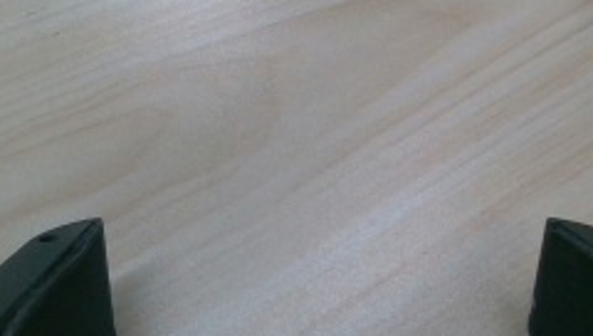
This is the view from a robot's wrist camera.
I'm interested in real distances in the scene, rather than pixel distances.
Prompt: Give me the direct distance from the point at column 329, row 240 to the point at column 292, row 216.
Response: 0.01 m or so.

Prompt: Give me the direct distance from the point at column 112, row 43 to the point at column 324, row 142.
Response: 0.07 m or so.

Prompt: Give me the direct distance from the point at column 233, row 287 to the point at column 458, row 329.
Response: 0.05 m or so.

